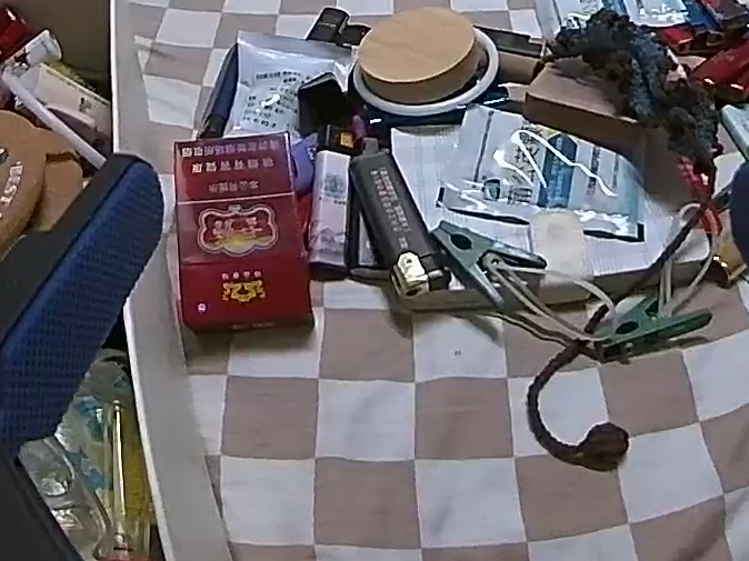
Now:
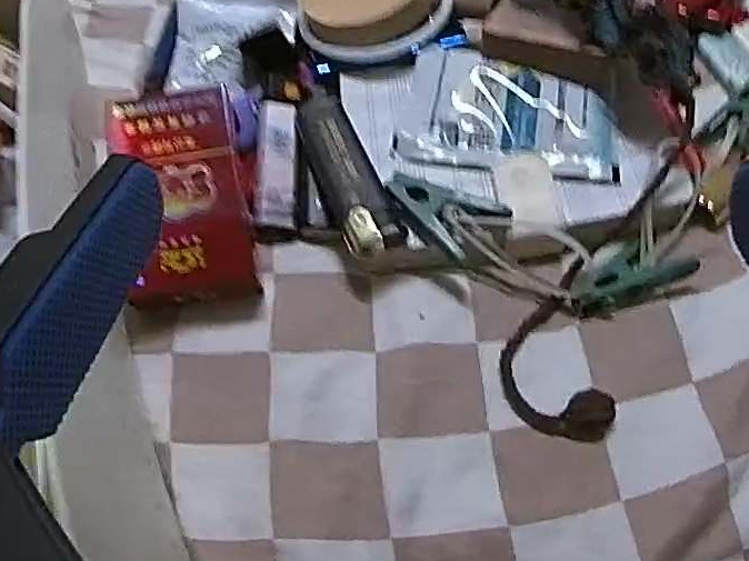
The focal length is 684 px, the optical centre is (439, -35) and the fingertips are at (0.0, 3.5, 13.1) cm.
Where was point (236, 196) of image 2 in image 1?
[294, 236]
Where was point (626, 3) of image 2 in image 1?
[659, 78]
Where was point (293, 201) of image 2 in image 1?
[345, 242]
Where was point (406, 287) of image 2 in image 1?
[444, 325]
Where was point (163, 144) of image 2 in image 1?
[229, 186]
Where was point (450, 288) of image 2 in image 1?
[485, 329]
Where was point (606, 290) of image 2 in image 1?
[626, 336]
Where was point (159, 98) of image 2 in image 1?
[224, 141]
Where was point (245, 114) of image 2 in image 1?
[302, 160]
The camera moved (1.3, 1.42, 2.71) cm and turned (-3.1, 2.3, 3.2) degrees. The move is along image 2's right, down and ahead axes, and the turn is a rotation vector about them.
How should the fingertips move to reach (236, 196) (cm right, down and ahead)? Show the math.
Match in image 1: (294, 236)
Lens distortion: too large to triangulate
Estimated depth ~ 24.7 cm
Right of the camera ~ -7.9 cm
Down from the camera ~ 9.0 cm
Offset = (right, down, depth) - fingertips = (-7.9, 9.0, 24.7) - (0.0, 3.5, 13.1) = (-7.9, 5.5, 11.6) cm
If I closed now, would that point be between the fingertips? no
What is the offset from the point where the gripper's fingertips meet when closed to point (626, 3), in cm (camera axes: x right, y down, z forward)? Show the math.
Match in image 1: (659, 78)
Lens distortion: too large to triangulate
Estimated depth ~ 28.8 cm
Right of the camera ~ 8.1 cm
Down from the camera ~ 1.7 cm
Offset = (right, down, depth) - fingertips = (8.1, 1.7, 28.8) - (0.0, 3.5, 13.1) = (8.1, -1.8, 15.7) cm
If I closed now, would that point be between the fingertips? no
